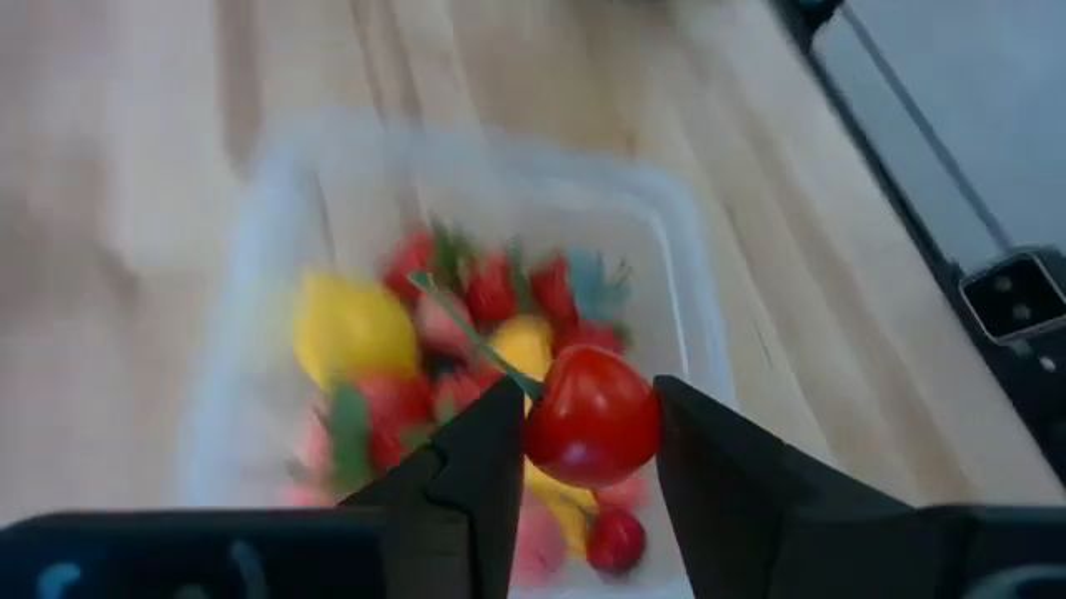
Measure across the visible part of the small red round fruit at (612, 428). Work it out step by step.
True size ≈ 2.3 cm
Opposite edges: (542, 395), (657, 449)
Apparent size = √((657 - 542)² + (449 - 395)²) = 127 px
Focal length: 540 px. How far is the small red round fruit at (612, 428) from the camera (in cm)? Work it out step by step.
Depth = focal length · true size / apparent size = 540 · 2.3 / 127 = 9.8 cm
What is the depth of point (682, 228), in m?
0.32
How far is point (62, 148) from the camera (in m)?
0.25
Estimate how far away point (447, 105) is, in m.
0.32
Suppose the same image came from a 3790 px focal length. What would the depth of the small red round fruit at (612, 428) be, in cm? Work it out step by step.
Depth = focal length · true size / apparent size = 3790 · 2.3 / 127 = 68.6 cm
